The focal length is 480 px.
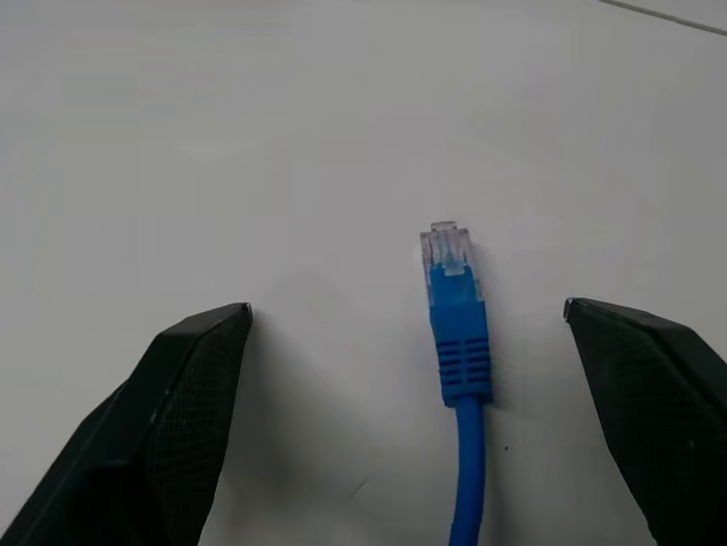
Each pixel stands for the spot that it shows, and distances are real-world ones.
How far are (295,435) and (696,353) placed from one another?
0.071m

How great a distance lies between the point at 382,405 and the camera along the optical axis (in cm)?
9.8

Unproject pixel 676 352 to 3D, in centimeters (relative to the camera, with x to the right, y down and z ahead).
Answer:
(4.5, 1.2, 6.8)

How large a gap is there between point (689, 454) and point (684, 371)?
1.1cm

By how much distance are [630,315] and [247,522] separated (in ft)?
0.259

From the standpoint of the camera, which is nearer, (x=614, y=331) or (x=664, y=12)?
(x=614, y=331)

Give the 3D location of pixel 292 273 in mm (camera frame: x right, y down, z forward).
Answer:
(-17, 0, 113)

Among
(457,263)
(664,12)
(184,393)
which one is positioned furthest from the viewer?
(664,12)

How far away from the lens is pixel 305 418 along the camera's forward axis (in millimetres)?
97

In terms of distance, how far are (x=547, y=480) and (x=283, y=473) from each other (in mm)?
51

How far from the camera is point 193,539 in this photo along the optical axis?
0.069 meters

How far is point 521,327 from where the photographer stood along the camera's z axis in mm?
106

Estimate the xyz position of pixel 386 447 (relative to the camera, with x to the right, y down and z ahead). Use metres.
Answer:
(0.005, 0.035, 0.094)

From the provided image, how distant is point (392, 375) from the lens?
0.333ft

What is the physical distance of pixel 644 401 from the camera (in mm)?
72

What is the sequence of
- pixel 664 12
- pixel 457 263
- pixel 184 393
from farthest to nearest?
pixel 664 12 > pixel 457 263 > pixel 184 393

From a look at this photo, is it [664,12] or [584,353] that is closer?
[584,353]

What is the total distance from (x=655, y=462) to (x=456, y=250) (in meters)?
0.053

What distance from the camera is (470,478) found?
83mm

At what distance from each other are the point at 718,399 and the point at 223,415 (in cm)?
7.3

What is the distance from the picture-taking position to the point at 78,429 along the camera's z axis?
0.062m

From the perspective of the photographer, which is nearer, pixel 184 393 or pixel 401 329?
pixel 184 393

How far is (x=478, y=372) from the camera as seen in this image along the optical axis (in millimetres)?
91
